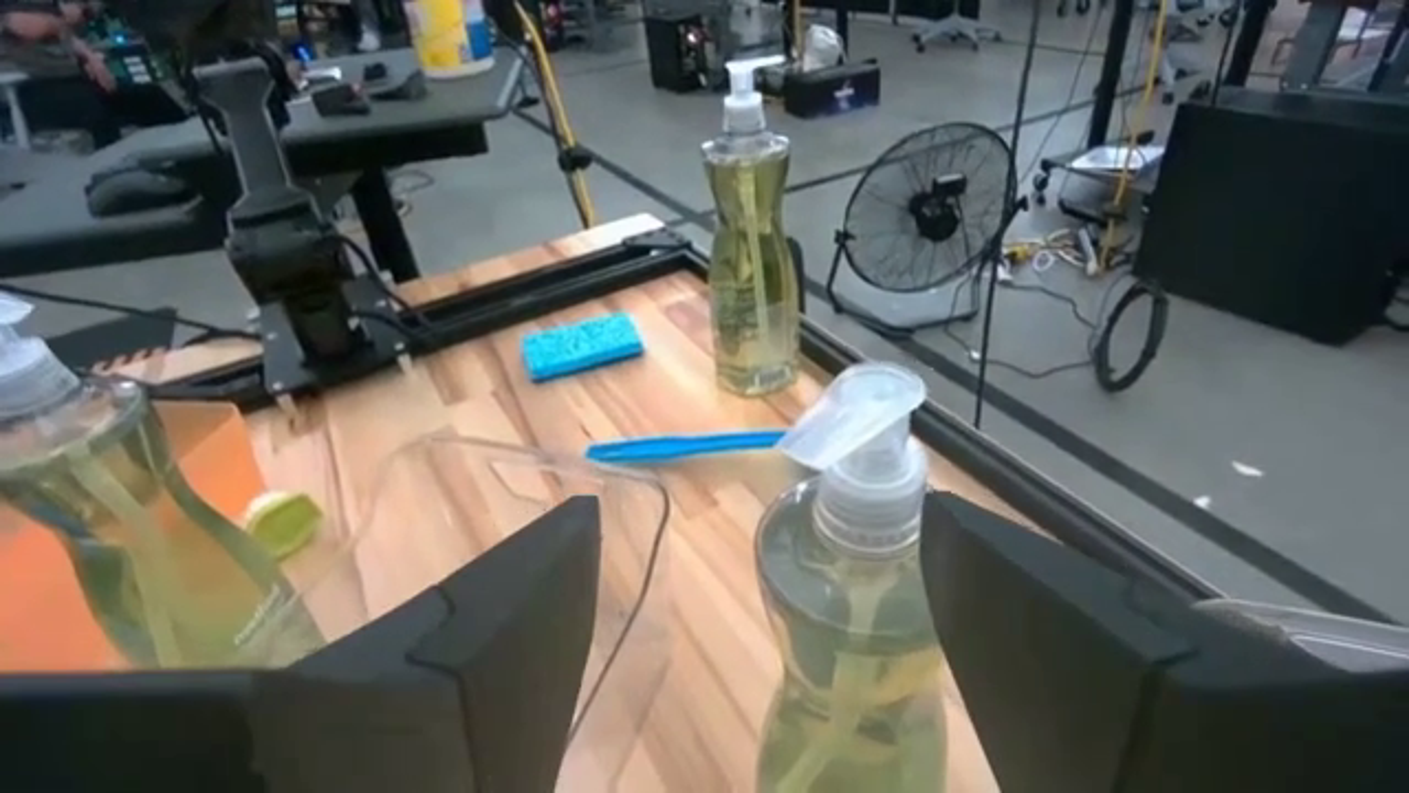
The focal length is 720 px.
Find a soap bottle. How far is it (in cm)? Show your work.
Location: (756, 285)
Edges: (740, 59), (762, 393)
Span in the image = √((762 − 740)² + (393 − 59)²) = 335 px
Physical span ≈ 24.9 cm
Distance from the camera = focal length × physical span ÷ span in the image = 720 × 24.9 ÷ 335 = 53.5 cm
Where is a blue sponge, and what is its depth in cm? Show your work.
Location: (595, 342)
Edges: (525, 360), (634, 332)
Span in the image = √((634 − 525)² + (360 − 332)²) = 113 px
Physical span ≈ 10.1 cm
Distance from the camera = focal length × physical span ÷ span in the image = 720 × 10.1 ÷ 113 = 64.4 cm
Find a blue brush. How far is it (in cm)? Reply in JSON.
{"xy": [668, 448], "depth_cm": 51.9}
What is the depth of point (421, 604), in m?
0.069
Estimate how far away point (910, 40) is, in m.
5.383
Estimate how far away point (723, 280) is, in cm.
55.3
